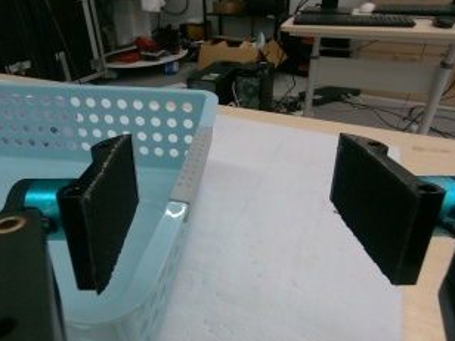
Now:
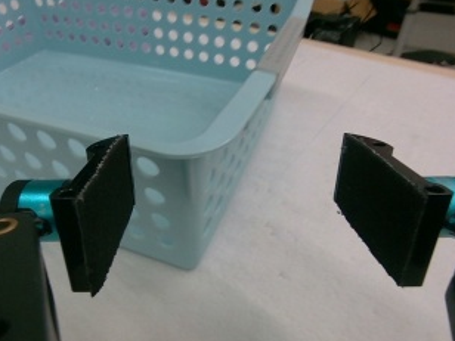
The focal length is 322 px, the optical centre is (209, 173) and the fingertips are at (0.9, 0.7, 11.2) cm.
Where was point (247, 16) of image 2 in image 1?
[163, 114]
